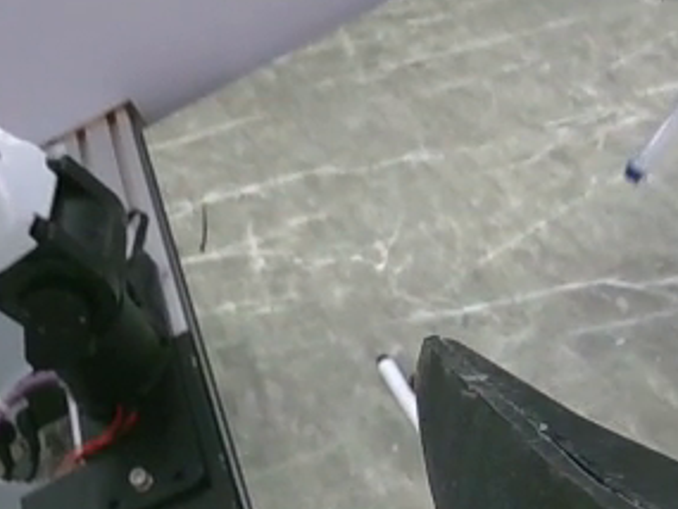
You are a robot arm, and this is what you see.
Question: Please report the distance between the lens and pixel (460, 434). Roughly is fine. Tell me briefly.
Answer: Pixel (460, 434) sits 128 millimeters from the camera.

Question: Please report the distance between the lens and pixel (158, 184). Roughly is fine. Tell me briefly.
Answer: Pixel (158, 184) is at a depth of 704 millimeters.

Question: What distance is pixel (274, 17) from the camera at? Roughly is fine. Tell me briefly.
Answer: Pixel (274, 17) is at a depth of 772 millimeters.

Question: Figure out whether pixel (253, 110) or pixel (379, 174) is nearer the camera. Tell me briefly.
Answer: Of pixel (379, 174) and pixel (253, 110), the camera is closer to pixel (379, 174).

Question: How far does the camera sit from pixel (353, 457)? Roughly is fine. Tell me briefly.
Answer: The depth of pixel (353, 457) is 492 millimeters.

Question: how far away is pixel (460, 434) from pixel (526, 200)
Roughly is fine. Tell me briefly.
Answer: Measured in 3D, the distance from pixel (526, 200) to pixel (460, 434) is 455 millimeters.

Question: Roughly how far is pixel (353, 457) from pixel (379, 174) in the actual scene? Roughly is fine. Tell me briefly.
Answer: A straight line from pixel (353, 457) to pixel (379, 174) would be 208 millimeters long.

